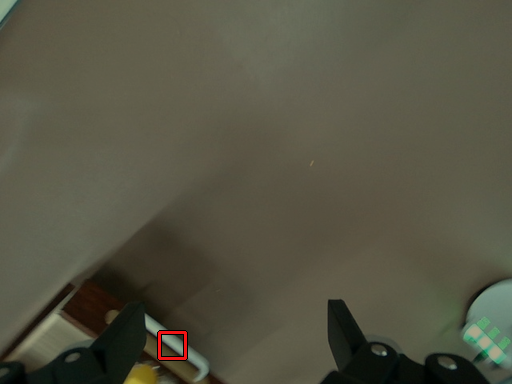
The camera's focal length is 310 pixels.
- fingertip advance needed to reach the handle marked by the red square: 29.5 centimetres
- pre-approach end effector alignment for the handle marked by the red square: 12.0 centimetres to the left, then 21.3 centimetres down
